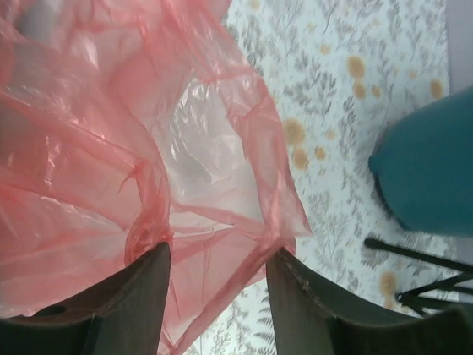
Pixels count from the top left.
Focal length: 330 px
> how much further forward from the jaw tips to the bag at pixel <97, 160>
17.6cm.
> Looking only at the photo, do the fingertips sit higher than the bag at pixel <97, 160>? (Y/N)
N.
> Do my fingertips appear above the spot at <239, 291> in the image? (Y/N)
Y.
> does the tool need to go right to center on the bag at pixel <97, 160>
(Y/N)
N
